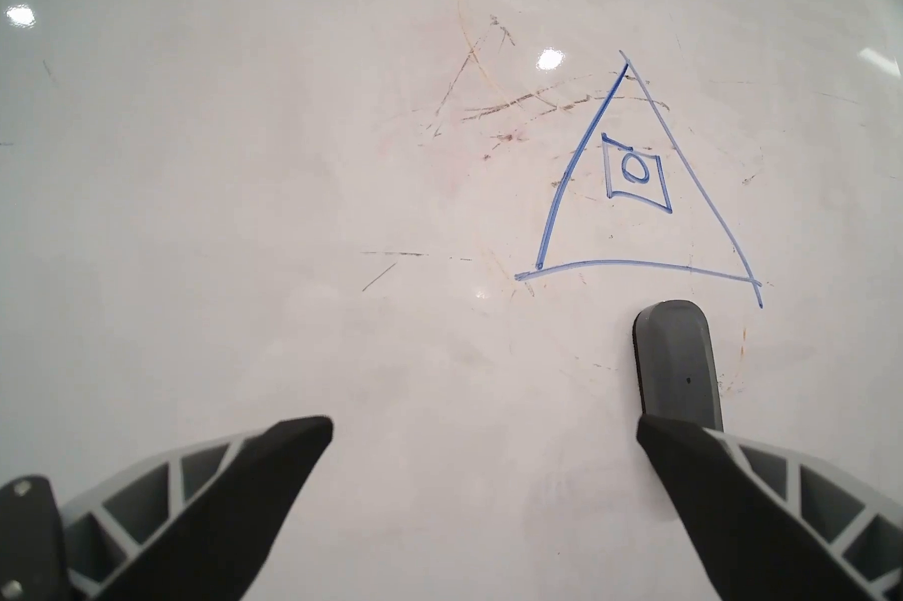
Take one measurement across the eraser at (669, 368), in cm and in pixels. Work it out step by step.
True size ≈ 5.8 cm
Endpoints: (636, 373), (714, 362)
Size in the image = sqrt((714 - 636)^2 + (373 - 362)^2) = 79 px
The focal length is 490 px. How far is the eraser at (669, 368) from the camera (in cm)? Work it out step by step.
Distance from the camera = focal length * true size / size in the image = 490 * 5.8 / 79 = 36.0 cm
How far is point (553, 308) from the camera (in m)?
0.33
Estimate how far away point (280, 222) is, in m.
0.28
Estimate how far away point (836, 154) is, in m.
0.50
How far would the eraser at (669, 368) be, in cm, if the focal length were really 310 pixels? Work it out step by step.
Distance from the camera = focal length * true size / size in the image = 310 * 5.8 / 79 = 22.8 cm
